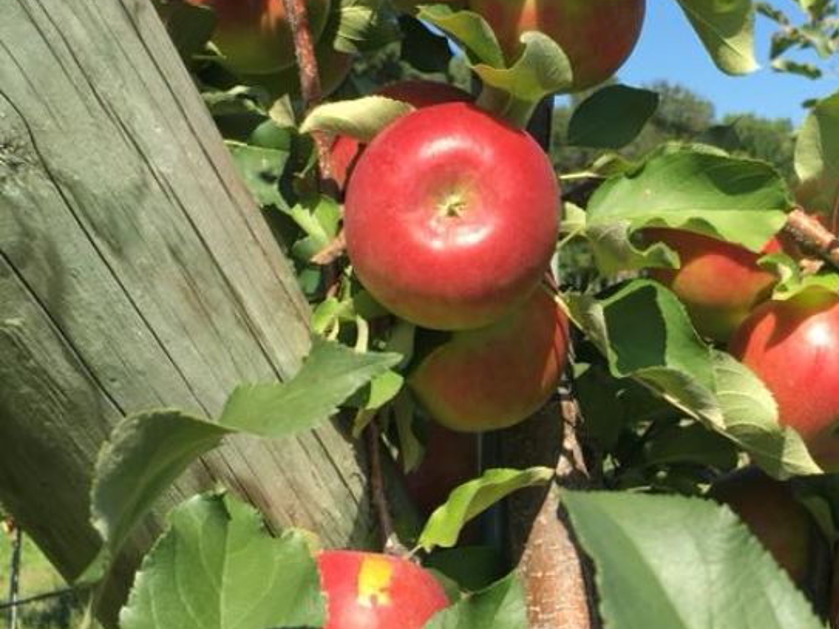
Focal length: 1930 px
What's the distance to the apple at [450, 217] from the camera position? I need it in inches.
26.7
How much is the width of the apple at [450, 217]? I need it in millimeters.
77
